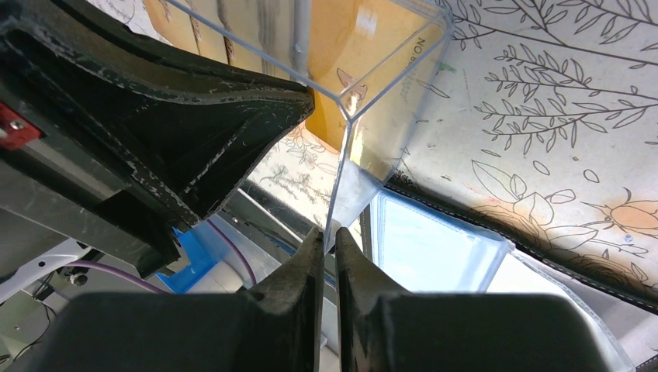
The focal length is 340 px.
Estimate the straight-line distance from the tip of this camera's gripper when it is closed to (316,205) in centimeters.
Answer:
12.4

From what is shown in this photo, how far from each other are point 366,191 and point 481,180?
2.32 inches

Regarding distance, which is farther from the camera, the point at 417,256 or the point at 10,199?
the point at 417,256

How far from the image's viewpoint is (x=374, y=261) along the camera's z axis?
0.242 m

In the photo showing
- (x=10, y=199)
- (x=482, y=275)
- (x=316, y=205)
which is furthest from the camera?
(x=316, y=205)

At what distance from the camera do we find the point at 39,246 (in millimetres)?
105

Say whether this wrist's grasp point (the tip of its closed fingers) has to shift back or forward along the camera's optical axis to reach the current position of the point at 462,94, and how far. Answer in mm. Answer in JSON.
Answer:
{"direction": "back", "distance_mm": 21}

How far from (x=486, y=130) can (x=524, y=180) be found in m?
0.026

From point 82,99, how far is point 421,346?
0.327 feet

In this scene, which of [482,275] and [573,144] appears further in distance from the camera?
[482,275]

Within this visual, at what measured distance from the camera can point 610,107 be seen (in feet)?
0.327

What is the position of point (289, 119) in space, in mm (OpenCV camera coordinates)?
(-21, -33, 160)

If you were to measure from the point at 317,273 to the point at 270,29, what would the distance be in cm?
11.6

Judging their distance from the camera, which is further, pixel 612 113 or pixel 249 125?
pixel 249 125

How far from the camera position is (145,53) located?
0.109 m

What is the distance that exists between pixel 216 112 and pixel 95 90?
4.1 cm

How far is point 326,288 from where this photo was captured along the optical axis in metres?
0.381

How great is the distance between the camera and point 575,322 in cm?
3.2

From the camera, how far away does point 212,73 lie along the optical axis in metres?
0.129

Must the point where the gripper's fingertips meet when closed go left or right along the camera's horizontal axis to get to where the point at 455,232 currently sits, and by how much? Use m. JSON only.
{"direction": "right", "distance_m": 0.063}

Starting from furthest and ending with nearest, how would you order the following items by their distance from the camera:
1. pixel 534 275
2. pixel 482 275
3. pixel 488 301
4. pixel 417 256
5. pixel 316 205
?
1. pixel 316 205
2. pixel 417 256
3. pixel 482 275
4. pixel 534 275
5. pixel 488 301

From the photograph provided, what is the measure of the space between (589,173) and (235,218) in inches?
15.25

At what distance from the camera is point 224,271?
0.739m

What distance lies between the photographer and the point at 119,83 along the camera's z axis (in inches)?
3.39

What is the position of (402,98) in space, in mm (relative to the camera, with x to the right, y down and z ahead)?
(29, -38, 139)

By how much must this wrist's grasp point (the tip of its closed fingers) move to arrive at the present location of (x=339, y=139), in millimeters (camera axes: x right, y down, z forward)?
(5, -45, 29)

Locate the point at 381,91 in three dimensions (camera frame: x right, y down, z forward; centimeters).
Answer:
(2.0, -4.1, 13.9)
